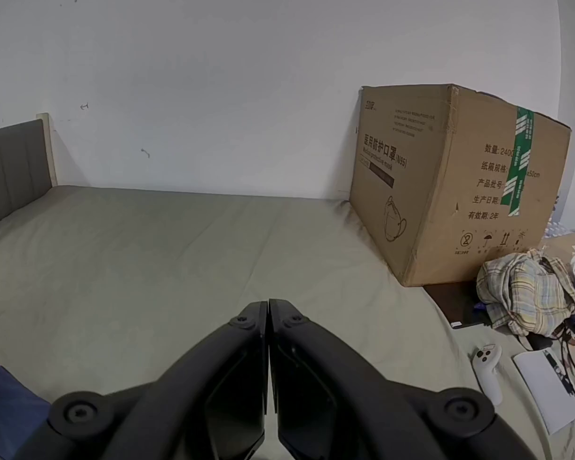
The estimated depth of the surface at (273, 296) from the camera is 596 mm.
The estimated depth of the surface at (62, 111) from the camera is 903 mm.
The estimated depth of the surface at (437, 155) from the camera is 510 mm.
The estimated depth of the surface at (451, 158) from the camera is 495 mm.
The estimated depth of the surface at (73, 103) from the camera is 893 mm.
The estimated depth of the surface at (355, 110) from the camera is 1010 mm.
